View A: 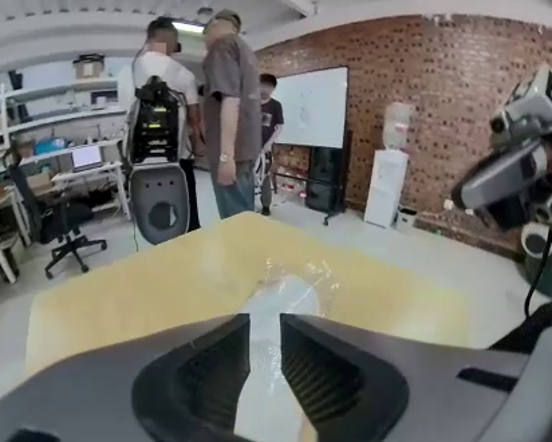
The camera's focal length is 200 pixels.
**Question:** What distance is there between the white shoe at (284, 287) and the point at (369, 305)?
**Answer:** 0.14 m

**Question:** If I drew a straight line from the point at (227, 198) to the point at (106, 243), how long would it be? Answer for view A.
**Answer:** 1.61 m

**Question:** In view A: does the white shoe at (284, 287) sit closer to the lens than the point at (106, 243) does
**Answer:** yes

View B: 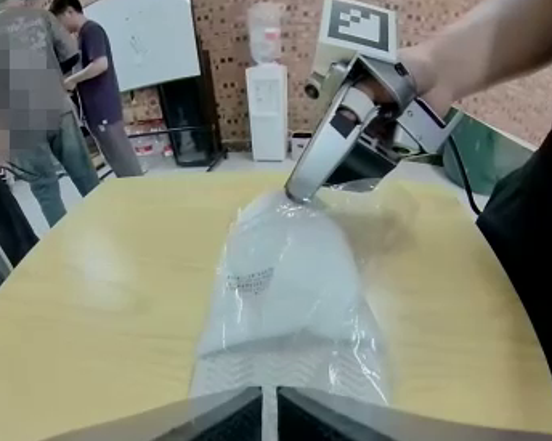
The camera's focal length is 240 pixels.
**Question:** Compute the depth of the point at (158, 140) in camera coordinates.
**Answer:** 2.39 m

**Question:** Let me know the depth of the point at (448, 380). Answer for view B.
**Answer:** 0.13 m

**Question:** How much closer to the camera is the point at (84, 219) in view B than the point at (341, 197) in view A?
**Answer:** 2.29 m

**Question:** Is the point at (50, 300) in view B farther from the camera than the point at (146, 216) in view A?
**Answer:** no

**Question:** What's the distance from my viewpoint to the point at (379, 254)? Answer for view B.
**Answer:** 0.23 m

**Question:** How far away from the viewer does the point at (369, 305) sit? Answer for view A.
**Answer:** 0.30 m

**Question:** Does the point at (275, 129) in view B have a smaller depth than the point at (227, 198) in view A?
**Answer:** no

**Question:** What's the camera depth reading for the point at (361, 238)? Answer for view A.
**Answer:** 2.06 m

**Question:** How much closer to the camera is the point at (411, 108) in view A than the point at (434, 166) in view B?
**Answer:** 0.59 m

